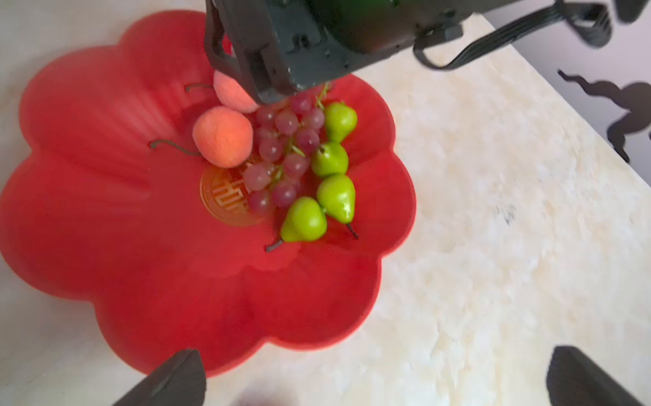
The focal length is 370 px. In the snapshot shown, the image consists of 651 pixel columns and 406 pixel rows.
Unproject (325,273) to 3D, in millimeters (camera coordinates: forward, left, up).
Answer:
(274, -2, -46)

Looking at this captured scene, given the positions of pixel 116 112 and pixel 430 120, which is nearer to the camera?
pixel 116 112

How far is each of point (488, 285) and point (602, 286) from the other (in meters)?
0.155

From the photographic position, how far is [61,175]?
0.234 meters

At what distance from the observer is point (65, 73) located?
243mm

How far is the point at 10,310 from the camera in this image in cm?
23.6

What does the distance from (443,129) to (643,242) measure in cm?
29.7

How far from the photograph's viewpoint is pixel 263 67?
162mm

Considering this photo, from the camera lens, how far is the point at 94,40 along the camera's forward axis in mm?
316

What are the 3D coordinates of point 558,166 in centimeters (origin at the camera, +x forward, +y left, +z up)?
(43.0, -29.9, 4.3)

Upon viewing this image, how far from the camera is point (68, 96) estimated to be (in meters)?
0.244

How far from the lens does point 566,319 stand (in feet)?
1.117

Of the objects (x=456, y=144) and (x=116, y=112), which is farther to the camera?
(x=456, y=144)

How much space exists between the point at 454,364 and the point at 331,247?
131 mm

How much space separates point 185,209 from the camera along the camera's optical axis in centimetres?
28.2

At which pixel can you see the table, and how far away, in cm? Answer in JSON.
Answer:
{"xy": [496, 248], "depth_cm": 35.0}

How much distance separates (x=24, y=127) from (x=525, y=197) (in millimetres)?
429

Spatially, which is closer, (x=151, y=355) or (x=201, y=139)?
(x=151, y=355)
